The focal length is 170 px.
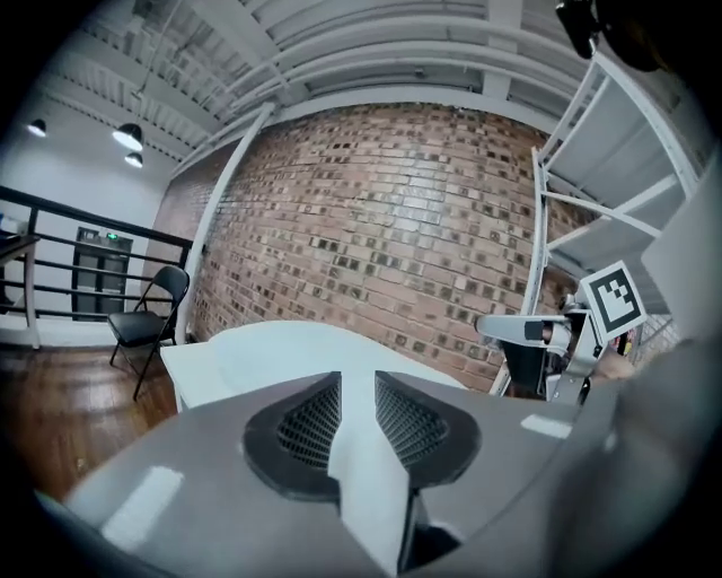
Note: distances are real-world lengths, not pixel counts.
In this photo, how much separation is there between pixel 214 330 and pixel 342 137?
174.5cm

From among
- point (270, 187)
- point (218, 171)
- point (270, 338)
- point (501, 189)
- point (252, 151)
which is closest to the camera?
point (270, 338)

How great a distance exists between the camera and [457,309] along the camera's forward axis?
63.0 centimetres

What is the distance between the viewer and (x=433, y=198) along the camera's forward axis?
0.70 meters

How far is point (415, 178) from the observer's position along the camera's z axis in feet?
2.42

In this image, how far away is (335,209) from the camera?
0.86 meters

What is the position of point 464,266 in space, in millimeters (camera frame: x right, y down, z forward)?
(431, -87, 637)

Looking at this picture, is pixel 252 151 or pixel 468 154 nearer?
pixel 468 154

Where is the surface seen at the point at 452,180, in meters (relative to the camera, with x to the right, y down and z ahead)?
(0.447, -0.521, 0.680)

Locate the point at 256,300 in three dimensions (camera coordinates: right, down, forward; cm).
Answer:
(-65.3, 8.2, 97.7)

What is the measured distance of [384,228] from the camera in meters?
0.76

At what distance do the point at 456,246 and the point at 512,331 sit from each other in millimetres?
603

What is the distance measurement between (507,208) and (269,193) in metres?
1.45

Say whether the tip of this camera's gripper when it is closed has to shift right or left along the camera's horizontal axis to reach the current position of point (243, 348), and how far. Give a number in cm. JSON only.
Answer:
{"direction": "left", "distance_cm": 23.0}

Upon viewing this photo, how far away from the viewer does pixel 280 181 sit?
1042 millimetres

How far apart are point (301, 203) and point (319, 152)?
1.348ft

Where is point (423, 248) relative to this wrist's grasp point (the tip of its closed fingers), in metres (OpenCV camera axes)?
(0.266, -0.222, 0.588)

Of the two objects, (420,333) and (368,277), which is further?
(368,277)

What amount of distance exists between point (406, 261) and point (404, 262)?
0.01 metres

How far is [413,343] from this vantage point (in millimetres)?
672

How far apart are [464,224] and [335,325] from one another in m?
0.74

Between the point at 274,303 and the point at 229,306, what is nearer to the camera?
the point at 274,303

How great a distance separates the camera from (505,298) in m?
0.57

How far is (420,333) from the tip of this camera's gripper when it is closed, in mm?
623

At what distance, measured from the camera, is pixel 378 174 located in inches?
31.62

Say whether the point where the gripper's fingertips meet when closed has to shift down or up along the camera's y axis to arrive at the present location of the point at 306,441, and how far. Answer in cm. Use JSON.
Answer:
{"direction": "down", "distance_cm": 3.0}

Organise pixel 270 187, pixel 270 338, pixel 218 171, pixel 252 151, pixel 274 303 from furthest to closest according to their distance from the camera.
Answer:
1. pixel 218 171
2. pixel 252 151
3. pixel 270 187
4. pixel 274 303
5. pixel 270 338
